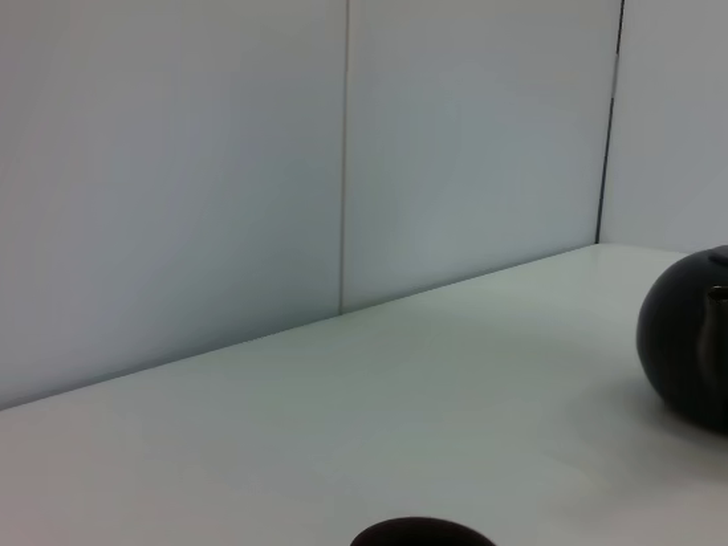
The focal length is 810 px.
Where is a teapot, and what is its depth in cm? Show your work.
Pixel: (694, 314)
Edges: (692, 255), (692, 422)
Apparent span = 422 - 255 = 167 px
Actual span ≈ 8.8 cm
Depth = focal length × actual span / apparent span = 810 × 8.8 / 167 = 42.7 cm
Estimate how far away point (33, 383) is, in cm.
48.1
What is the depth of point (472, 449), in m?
0.401
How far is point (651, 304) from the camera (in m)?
0.433
